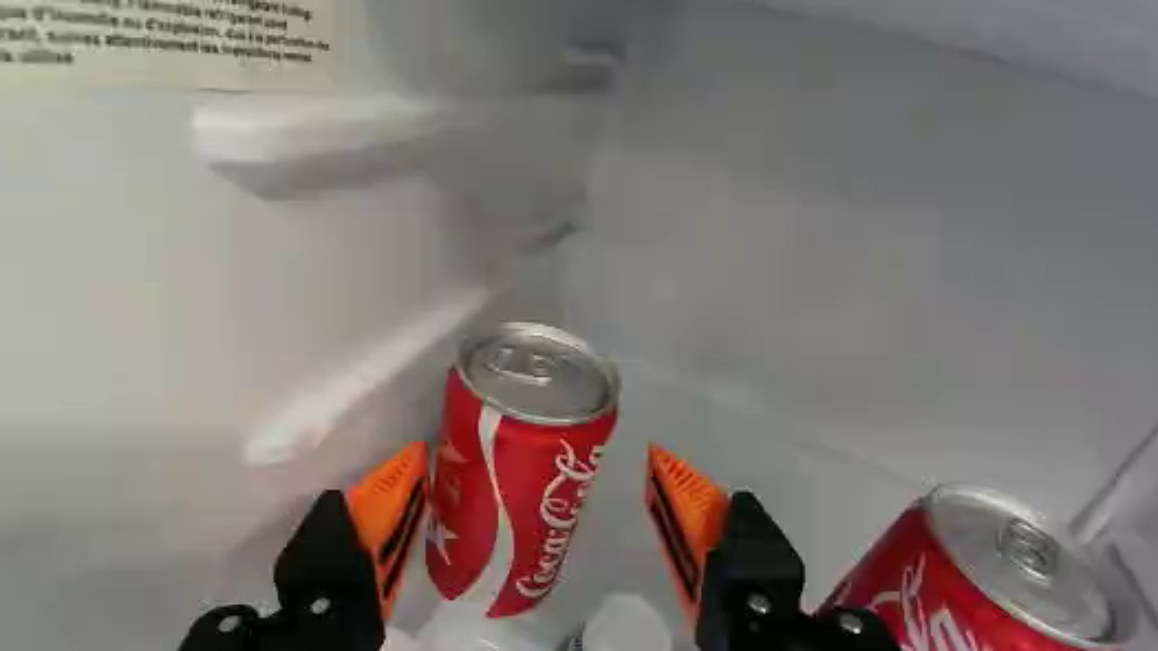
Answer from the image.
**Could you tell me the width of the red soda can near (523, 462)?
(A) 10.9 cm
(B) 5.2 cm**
B

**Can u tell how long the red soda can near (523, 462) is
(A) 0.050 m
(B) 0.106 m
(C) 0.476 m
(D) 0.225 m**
B

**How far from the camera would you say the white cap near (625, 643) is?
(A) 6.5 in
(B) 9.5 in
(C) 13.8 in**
B

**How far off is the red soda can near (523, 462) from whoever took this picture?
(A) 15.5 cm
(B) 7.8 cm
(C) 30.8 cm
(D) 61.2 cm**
A

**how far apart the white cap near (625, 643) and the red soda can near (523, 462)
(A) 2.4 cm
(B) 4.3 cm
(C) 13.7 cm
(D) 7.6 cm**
C

